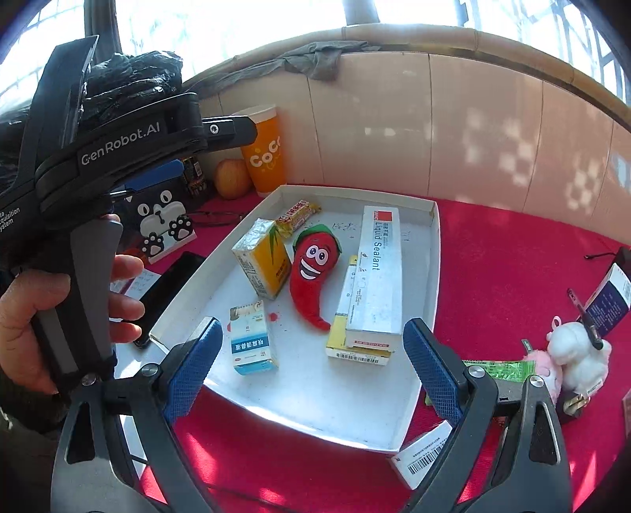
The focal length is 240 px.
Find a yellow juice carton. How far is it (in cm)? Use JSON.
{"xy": [259, 251], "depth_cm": 23.1}
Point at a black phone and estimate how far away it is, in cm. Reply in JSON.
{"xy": [167, 285], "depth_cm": 30.1}
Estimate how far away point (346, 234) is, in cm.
33.5
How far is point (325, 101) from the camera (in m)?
0.343
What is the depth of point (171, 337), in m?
0.229
